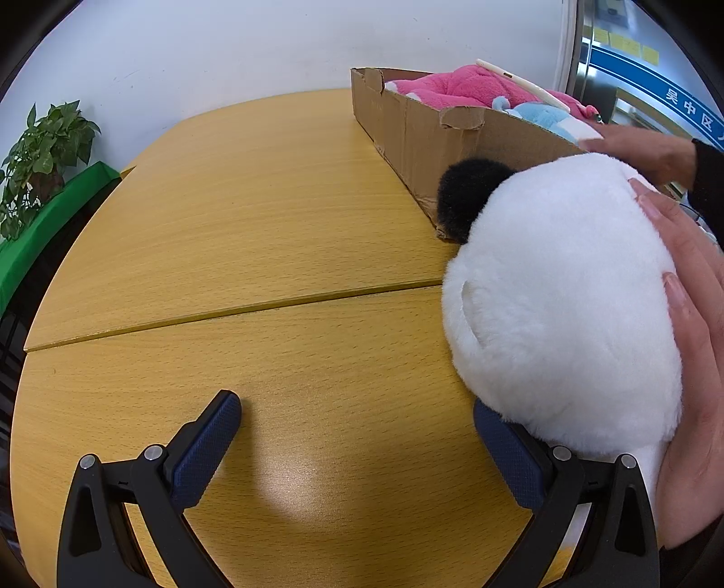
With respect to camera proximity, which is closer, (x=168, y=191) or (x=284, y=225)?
(x=284, y=225)

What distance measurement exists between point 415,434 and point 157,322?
0.514 feet

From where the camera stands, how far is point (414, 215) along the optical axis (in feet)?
0.638

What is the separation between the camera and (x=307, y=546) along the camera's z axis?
7.8 cm

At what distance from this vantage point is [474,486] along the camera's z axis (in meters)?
0.091

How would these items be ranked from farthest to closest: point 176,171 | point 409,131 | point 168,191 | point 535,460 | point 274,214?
point 176,171, point 168,191, point 274,214, point 409,131, point 535,460

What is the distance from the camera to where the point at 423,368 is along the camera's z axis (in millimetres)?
125

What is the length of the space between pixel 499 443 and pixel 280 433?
86mm

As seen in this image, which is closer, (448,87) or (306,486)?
(306,486)

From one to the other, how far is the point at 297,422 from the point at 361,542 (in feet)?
0.190

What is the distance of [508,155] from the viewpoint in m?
0.124

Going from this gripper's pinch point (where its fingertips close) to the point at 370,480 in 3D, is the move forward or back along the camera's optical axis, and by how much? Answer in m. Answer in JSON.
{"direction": "back", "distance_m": 0.035}

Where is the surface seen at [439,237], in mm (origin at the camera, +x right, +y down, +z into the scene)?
(54, -50, 177)

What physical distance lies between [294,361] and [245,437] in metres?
0.042

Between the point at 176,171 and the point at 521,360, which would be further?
the point at 176,171

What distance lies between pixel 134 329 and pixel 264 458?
0.121 metres

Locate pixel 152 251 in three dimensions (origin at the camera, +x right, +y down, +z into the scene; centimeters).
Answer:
(-16.7, -4.9, 17.7)

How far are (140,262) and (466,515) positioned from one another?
10.41 inches

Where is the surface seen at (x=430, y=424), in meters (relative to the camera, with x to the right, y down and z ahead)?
(0.031, 0.048, 0.109)

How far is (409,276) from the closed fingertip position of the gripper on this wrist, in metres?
0.068

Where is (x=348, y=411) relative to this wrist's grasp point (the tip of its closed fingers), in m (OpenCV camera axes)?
(-0.004, 0.008, -0.018)

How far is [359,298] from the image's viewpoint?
14.9 cm

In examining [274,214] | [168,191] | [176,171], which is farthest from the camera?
[176,171]

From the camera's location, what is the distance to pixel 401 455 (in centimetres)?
10.1

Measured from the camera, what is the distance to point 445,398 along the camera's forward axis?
11.6 centimetres

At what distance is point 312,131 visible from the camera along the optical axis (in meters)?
0.322

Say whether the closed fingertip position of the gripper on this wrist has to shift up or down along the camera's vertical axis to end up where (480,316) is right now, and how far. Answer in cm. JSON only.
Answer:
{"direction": "up", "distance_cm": 3.3}
